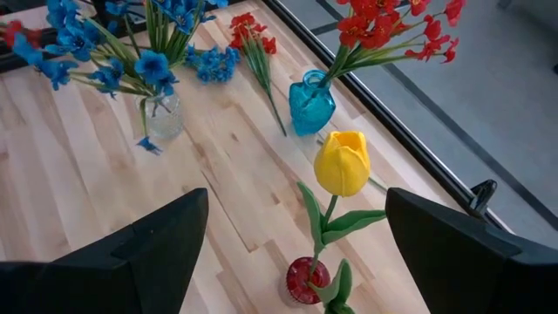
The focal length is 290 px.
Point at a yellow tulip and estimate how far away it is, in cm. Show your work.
Position in the image: (343, 163)
Opposite edges: (313, 163), (370, 163)
Span in pixels = 370 − 313 = 57 px
Physical span ≈ 3.4 cm
Depth = focal length × physical span / span in pixels = 290 × 3.4 / 57 = 17.3 cm
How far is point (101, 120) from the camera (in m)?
0.53
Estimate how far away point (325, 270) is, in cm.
32.6
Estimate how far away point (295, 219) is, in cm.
46.9
